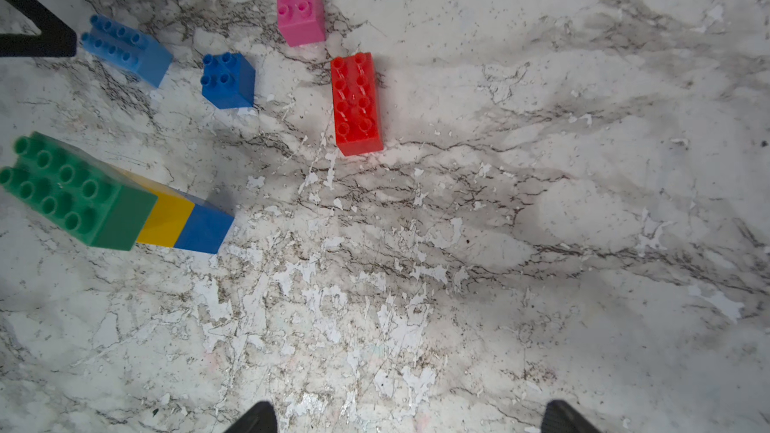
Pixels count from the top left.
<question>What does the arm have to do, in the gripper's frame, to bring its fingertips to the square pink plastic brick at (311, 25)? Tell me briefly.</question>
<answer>Go 2.9 inches left, 5.3 inches up and 8.5 inches forward.</answer>
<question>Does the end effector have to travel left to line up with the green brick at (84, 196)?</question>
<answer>yep</answer>
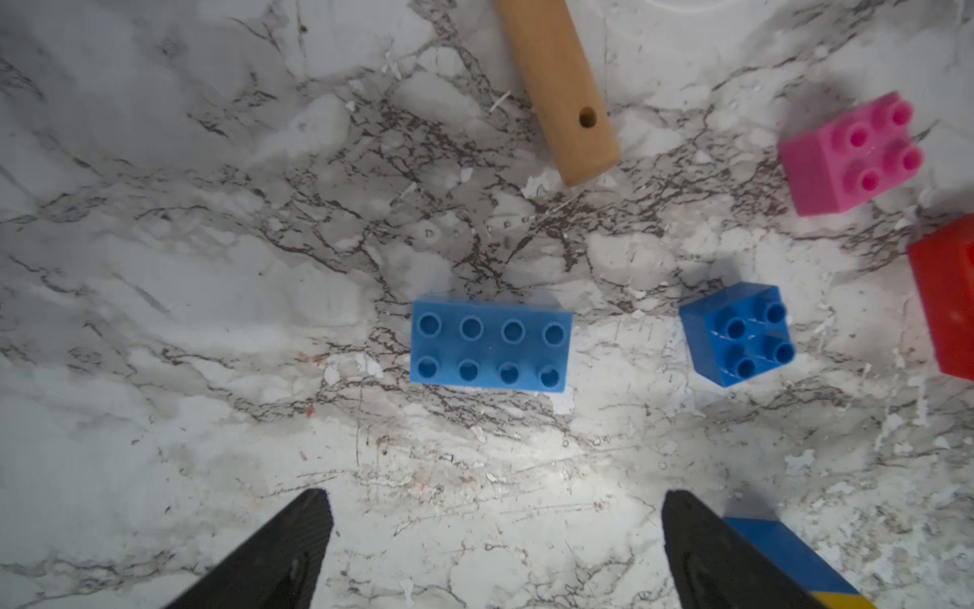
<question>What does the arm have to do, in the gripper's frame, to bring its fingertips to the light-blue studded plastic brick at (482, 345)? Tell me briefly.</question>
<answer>Go 0.1 inches left, 0.5 inches up and 2.2 inches forward.</answer>
